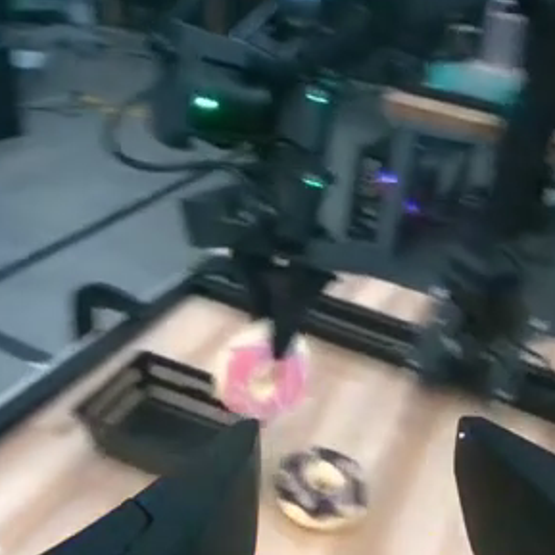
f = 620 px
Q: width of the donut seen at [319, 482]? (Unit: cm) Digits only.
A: 8
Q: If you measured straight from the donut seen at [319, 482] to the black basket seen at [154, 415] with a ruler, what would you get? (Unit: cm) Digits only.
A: 19
